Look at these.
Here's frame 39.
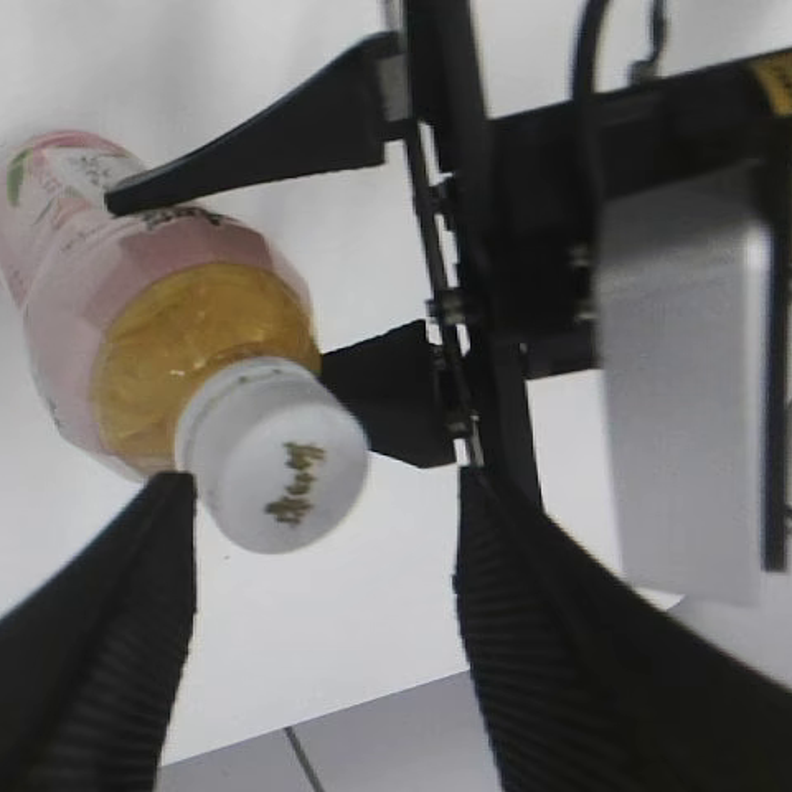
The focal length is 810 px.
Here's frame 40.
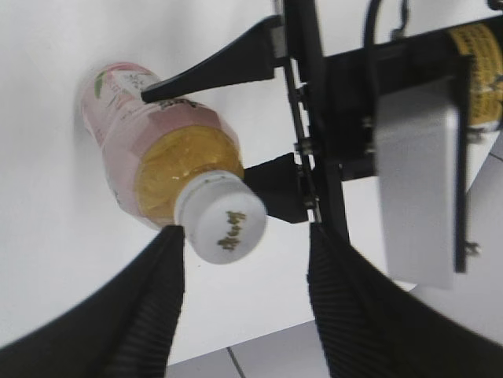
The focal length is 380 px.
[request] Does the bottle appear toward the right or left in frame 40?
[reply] Left.
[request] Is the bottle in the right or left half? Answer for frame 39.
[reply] Left.
